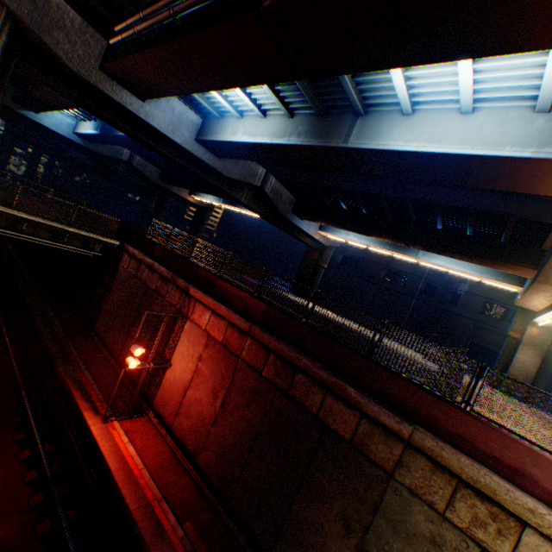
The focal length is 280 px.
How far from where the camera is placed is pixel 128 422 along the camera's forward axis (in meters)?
12.0

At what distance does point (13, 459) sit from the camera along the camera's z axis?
9.80m

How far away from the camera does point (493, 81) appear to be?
7.41 meters

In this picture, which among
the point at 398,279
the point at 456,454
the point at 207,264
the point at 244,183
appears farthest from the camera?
the point at 398,279

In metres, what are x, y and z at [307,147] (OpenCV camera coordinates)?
(1.35, -5.53, 11.83)

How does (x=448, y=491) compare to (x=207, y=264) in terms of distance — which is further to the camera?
(x=207, y=264)

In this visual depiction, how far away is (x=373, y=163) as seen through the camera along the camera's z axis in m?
10.9

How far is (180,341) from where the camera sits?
13.0m

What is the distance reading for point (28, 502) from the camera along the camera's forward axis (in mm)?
8734

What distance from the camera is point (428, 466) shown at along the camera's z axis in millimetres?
6730

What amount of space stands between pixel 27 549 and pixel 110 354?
9.39 meters

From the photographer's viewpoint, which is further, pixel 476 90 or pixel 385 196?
pixel 385 196

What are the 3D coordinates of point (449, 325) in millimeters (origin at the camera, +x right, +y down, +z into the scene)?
(21921, 6255, 34812)

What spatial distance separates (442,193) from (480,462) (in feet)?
44.5

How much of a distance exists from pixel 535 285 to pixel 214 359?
17.1 m

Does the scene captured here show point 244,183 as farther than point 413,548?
Yes

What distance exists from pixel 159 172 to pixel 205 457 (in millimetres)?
40682

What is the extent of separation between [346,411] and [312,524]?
3393 mm

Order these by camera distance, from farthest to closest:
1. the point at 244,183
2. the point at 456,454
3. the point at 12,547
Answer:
the point at 244,183 > the point at 12,547 > the point at 456,454

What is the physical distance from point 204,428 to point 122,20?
16805 millimetres

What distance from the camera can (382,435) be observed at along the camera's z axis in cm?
742

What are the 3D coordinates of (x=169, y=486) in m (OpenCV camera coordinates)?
(-3.81, 7.50, 9.86)

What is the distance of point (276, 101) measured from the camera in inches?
461
